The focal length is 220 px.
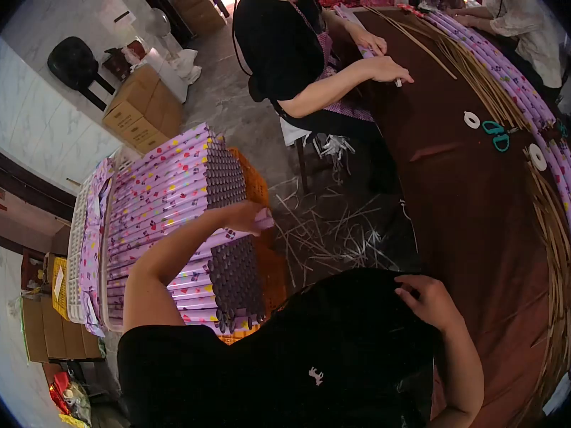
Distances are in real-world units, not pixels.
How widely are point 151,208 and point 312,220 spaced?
84.4 cm

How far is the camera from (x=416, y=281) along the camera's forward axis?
1.015 ft

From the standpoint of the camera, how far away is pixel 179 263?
1.089 feet

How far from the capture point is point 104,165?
57.1 centimetres

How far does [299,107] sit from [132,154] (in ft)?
2.30

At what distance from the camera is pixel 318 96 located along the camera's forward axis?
471 millimetres

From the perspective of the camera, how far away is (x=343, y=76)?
0.43m

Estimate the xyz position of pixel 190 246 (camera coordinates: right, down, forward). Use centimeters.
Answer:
(-16.5, 5.7, 35.4)

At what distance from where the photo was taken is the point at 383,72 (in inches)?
15.79

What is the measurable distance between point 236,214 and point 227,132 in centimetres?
146.9

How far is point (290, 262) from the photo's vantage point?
1.17 m

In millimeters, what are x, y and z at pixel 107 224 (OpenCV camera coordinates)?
(-544, 33, 508)

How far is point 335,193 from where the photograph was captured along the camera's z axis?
4.009 feet

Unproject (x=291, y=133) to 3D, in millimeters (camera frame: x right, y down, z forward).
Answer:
(24, -331, 857)

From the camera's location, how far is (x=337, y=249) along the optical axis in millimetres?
1115
